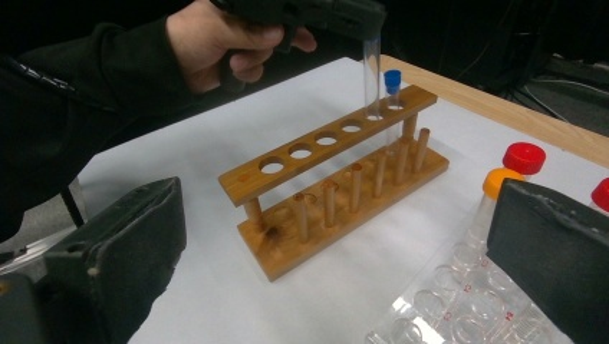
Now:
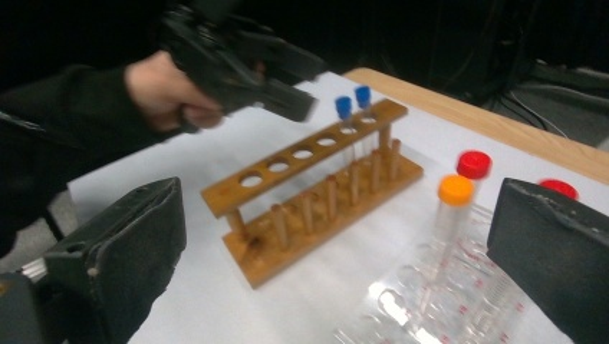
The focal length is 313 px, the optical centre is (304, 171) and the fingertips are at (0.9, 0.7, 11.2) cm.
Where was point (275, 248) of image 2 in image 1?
[293, 239]
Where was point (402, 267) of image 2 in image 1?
[436, 266]
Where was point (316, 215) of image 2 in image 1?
[337, 206]
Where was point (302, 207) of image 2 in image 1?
[325, 196]
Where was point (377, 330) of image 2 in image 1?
[407, 333]
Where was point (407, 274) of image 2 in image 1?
[441, 274]
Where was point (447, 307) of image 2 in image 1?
[487, 311]
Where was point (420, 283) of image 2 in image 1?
[456, 283]
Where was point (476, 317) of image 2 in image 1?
[518, 323]
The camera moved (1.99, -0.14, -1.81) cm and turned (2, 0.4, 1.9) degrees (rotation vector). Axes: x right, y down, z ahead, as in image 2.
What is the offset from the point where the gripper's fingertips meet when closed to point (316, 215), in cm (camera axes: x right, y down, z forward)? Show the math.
In image 1: (337, 206)
Lens distortion: small
Corrected for the turn = (337, 206) rotated by (-2, -0.4, -1.9) degrees = (336, 216)
Shift in x = 336 - 316 = 20 px
Pixels from centre = 336 - 304 = 32 px
Depth = (focal length * move right - pixels from centre * move ahead) / shift = (313 * 1.99 - 32 * (-1.81)) / 20 = (622.87 - (-57.92)) / 20 = 680.79 / 20 = 34.0 cm
Right of the camera = (x - centre x) * depth / focal length = (316 - 304) * 34.0 / 313 = 1.3 cm
Down from the camera = (y - centre y) * depth / focal length = (215 - 171) * 34.0 / 313 = 4.8 cm
From the fingertips = (right, down, depth) - fingertips = (1.3, 4.8, 34.0) - (0.9, 0.7, 11.2) = (0.4, 4.1, 22.8) cm
If I closed now, would that point be between the fingertips? no
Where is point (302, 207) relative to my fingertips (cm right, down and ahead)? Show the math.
In image 1: (325, 196)
Lens distortion: small
Corrected for the turn = (325, 196) rotated by (-2, -0.4, -1.9) degrees = (324, 206)
Shift in x = 324 - 302 = 22 px
Pixels from centre = 324 - 304 = 20 px
Depth = (focal length * move right - pixels from centre * move ahead) / shift = (313 * 1.99 - 20 * (-1.81)) / 22 = (622.87 - (-36.2)) / 22 = 659.07 / 22 = 30.0 cm
Right of the camera = (x - centre x) * depth / focal length = (302 - 304) * 30.0 / 313 = -0.2 cm
Down from the camera = (y - centre y) * depth / focal length = (207 - 171) * 30.0 / 313 = 3.5 cm
From the fingertips = (right, down, depth) - fingertips = (-0.2, 3.5, 30.0) - (0.9, 0.7, 11.2) = (-1.1, 2.8, 18.8) cm
If I closed now, would that point be between the fingertips? no
